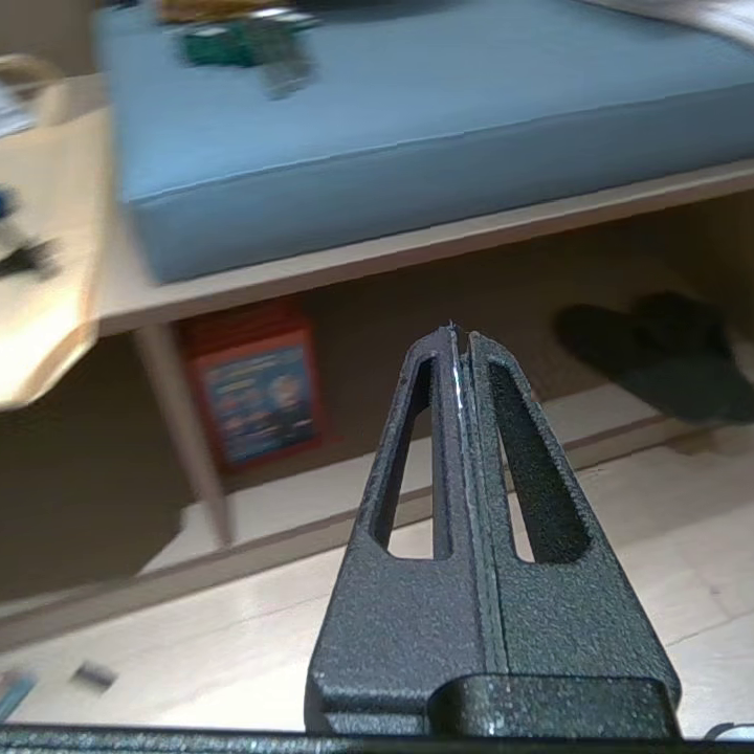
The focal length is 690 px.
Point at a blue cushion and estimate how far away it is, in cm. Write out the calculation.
Position in the image: (487, 106)
Edges: (117, 148), (750, 51)
Size in pixels = sqrt((750 - 117)^2 + (148 - 51)^2) = 640 px
Physical size ≈ 58.2 cm
Distance = focal length * physical size / size in pixels = 690 * 58.2 / 640 = 62.7 cm
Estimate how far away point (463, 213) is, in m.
0.613
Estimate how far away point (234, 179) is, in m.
0.526
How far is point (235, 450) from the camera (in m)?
0.831
